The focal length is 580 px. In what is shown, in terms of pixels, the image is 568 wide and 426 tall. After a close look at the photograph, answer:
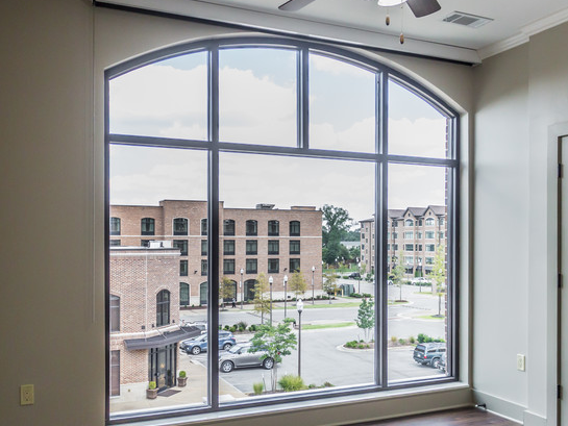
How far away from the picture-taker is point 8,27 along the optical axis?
3488mm

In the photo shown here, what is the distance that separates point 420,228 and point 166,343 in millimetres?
2180

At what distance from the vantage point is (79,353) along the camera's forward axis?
3470mm

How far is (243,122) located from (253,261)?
0.96 m

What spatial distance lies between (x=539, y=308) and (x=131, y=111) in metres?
3.04

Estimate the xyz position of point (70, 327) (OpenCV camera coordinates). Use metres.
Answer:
(-1.26, 0.69, 3.46)

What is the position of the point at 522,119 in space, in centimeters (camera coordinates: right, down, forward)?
(175, -68, 422)

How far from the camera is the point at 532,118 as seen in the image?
408 centimetres

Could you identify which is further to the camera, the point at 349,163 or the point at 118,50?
the point at 349,163

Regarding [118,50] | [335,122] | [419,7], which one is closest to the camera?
[419,7]

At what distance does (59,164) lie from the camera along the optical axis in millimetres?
3522

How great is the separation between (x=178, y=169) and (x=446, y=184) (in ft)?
7.27

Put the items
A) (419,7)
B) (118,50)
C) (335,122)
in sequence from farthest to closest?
(335,122)
(118,50)
(419,7)

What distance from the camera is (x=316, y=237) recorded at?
4.27 m

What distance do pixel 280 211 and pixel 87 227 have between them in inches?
51.8

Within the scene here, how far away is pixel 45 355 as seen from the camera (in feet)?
11.2

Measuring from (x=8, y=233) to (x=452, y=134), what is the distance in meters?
3.36

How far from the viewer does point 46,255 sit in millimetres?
3445

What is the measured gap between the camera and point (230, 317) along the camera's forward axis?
3.93 meters

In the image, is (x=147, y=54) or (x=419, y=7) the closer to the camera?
(x=419, y=7)

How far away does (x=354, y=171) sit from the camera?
4.43 meters

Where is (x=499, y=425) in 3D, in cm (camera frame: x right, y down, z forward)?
(156, 153, 398)
